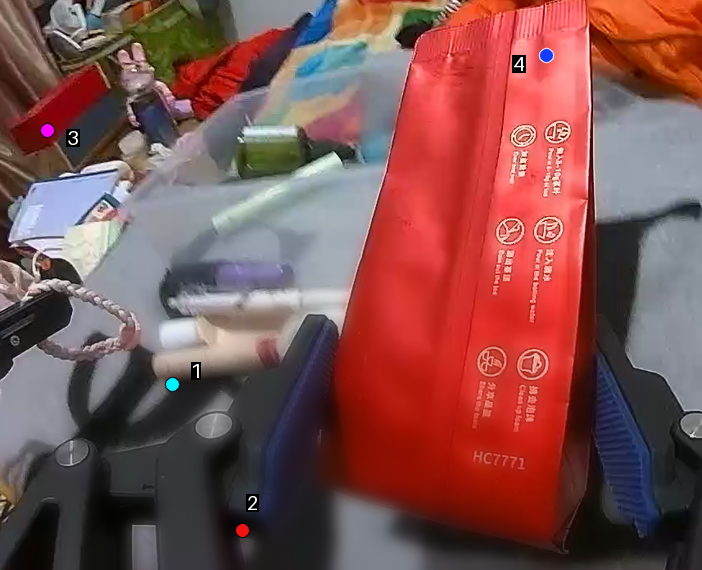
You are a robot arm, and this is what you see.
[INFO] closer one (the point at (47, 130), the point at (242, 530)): the point at (242, 530)
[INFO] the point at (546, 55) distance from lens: 4.1 in
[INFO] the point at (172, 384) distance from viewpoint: 10.8 in
